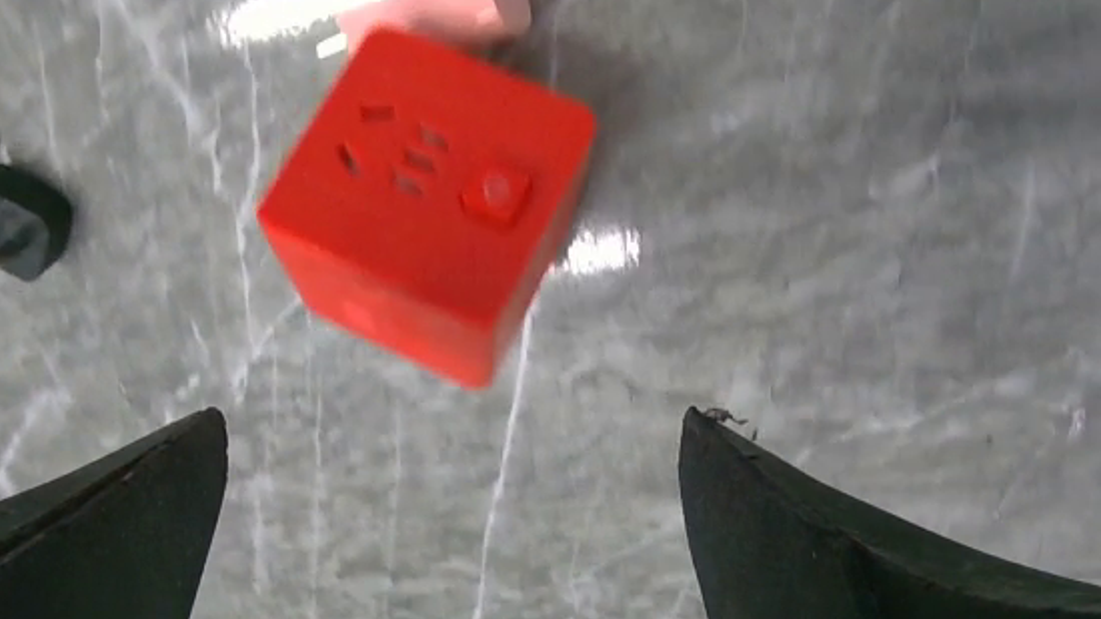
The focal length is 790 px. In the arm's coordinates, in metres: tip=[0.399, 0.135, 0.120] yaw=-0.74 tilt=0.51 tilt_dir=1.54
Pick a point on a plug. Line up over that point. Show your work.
Plug: at (13, 219)
Going straight down, the gripper lands at: (519, 330)
Offset right in the image ≈ -0.204 m
Offset up in the image ≈ -0.011 m, after correcting for the viewing angle (in raw pixels, the point is above the landing spot)
Image right, in the arm's axes = (cos(yaw), sin(yaw)) = (cos(-0.74), sin(-0.74)) = (0.738, -0.674)
Image up, in the arm's axes = (-sin(yaw), cos(yaw)) = (0.674, 0.738)
Move = offset right × image right + offset up × image up = -0.204 × (0.738, -0.674) + (-0.011) × (0.674, 0.738) = (-0.158, 0.129) m
New position = tip + move = (0.399, 0.135) + (-0.158, 0.129) = (0.241, 0.264) m
Length of the move = √((-0.158)² + 0.129²) = 0.204 m
Already lined up (within 0.02 m)? 0.204 ≥ 0.02, so no
